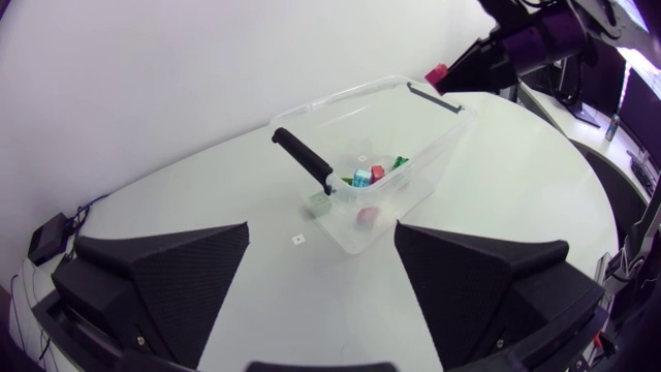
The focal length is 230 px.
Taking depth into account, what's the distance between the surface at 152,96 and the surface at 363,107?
~48.5 cm
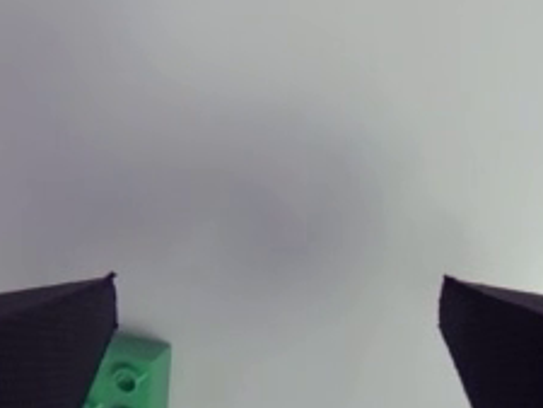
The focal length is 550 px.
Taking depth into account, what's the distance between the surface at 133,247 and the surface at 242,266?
~4.7 cm
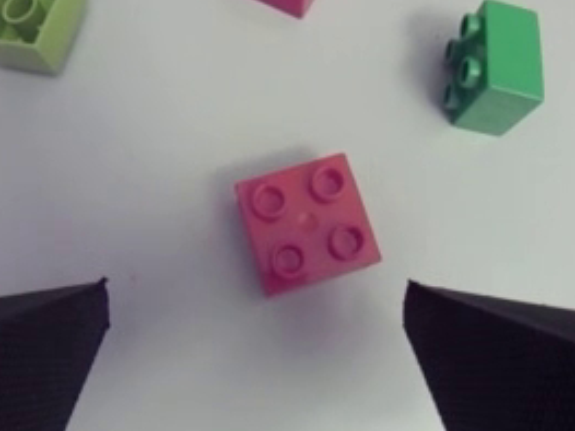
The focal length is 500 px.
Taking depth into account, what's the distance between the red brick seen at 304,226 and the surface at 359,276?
~2.8 cm
